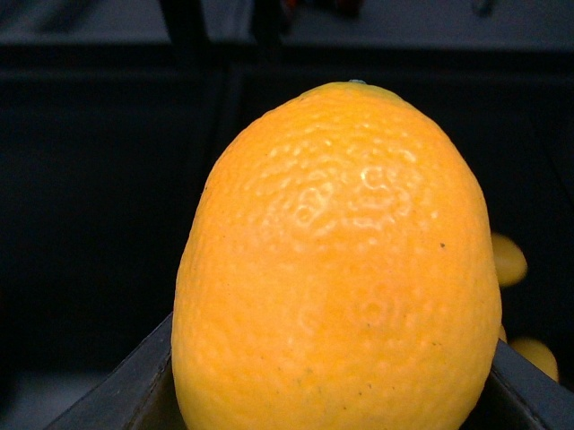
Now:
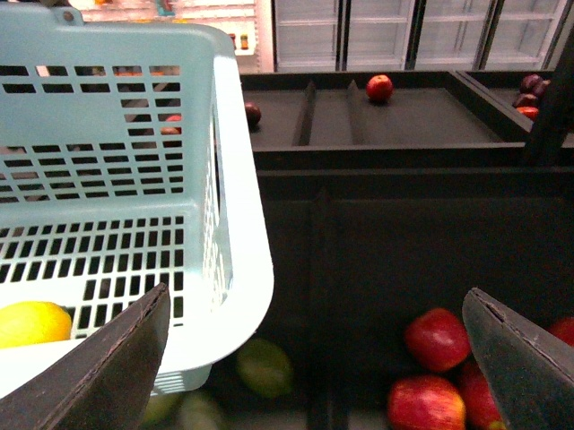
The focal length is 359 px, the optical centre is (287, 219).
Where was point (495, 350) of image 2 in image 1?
on the gripper
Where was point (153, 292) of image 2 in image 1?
on the gripper
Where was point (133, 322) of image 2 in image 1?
on the gripper
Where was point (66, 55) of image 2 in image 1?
out of view
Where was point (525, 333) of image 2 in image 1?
on the gripper
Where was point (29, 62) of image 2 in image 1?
out of view
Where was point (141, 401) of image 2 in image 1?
on the gripper
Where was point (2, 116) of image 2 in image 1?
out of view
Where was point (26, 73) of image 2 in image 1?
out of view
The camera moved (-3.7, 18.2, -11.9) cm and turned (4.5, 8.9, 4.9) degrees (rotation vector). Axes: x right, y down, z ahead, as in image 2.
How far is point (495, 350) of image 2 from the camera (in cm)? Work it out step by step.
Match in image 1: it moves with the camera, so can't triangulate
Estimated depth: about 8.6 cm
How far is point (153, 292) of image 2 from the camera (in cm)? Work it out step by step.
Match in image 1: it moves with the camera, so can't triangulate
Estimated depth: about 9.2 cm
